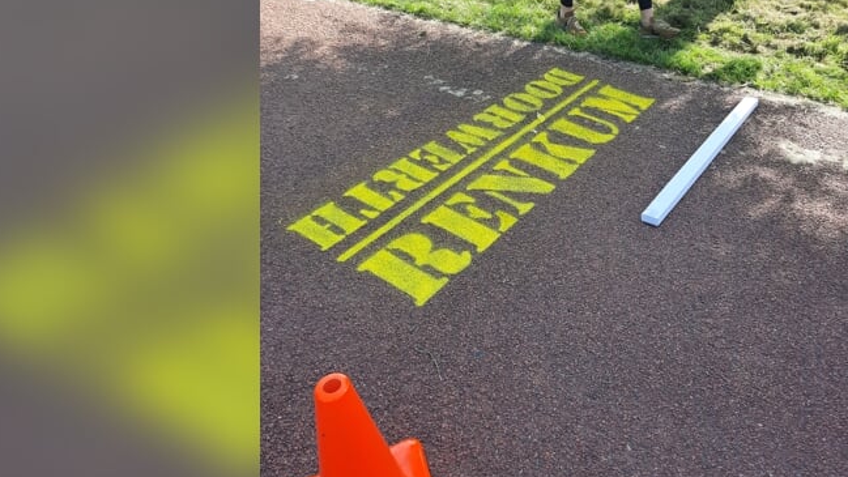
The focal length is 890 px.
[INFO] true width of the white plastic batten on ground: 0.3 feet
